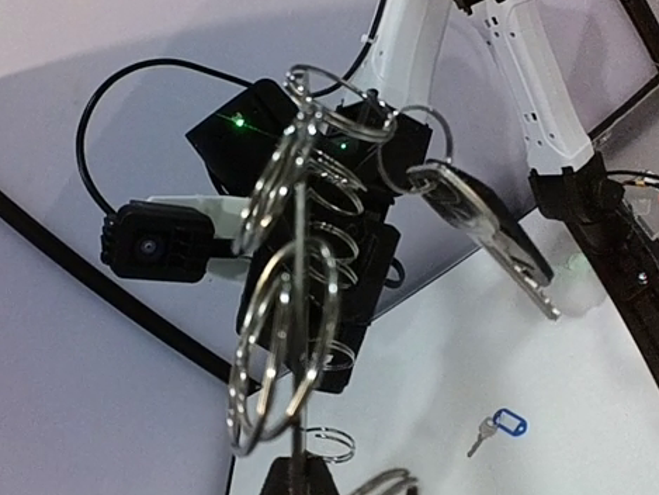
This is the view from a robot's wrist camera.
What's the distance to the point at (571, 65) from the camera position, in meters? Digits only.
0.623

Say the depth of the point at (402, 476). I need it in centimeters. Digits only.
56.4

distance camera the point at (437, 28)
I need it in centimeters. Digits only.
35.3

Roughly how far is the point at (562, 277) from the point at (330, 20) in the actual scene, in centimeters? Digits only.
45.8

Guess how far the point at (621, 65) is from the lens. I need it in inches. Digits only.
24.3

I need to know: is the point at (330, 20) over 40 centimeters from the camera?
Yes

